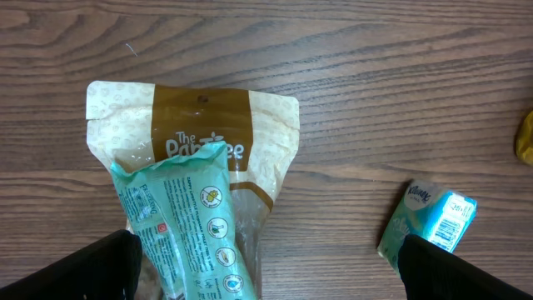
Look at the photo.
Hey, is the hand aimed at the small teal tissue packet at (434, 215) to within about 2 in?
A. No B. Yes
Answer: A.
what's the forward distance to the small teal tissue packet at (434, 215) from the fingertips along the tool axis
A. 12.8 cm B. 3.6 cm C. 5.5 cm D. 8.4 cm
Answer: D.
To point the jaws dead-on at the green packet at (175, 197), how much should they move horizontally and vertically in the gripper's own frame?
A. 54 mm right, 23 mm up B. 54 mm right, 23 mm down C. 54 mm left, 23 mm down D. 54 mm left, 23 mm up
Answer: C.
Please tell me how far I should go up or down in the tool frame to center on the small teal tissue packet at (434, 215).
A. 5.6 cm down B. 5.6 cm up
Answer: A.
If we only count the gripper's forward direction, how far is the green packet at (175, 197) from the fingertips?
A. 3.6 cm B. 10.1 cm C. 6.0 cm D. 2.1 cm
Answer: C.
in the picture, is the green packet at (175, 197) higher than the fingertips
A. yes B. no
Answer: A.
